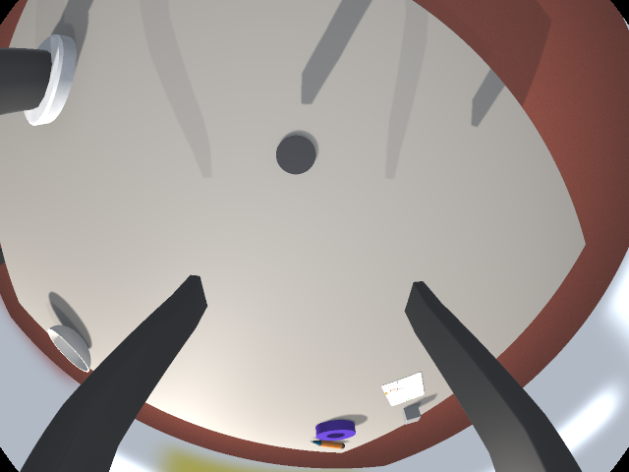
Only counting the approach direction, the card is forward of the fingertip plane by 3 inches.
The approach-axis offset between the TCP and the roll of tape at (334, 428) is 2 inches.
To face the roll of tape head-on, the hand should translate 1 inch right and 13 inches down.
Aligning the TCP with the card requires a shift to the right.
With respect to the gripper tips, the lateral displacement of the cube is 6 inches right.
